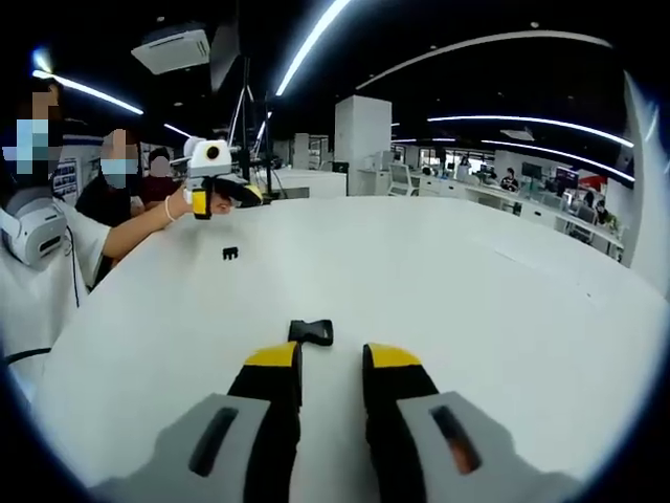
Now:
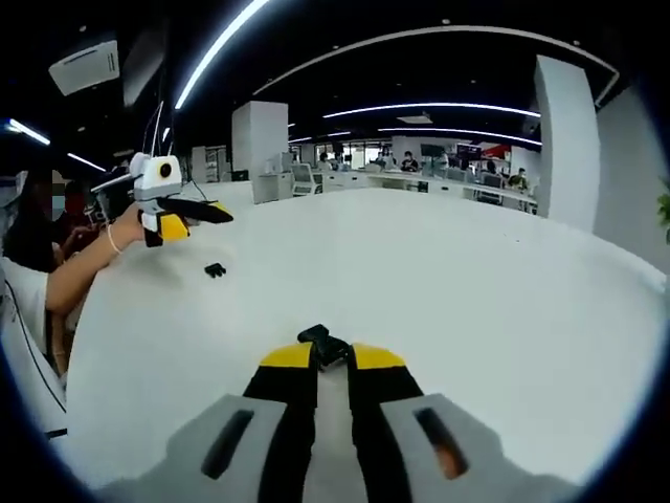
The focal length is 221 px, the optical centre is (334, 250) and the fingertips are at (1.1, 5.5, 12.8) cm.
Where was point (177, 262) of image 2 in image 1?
[208, 238]
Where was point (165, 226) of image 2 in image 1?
[195, 203]
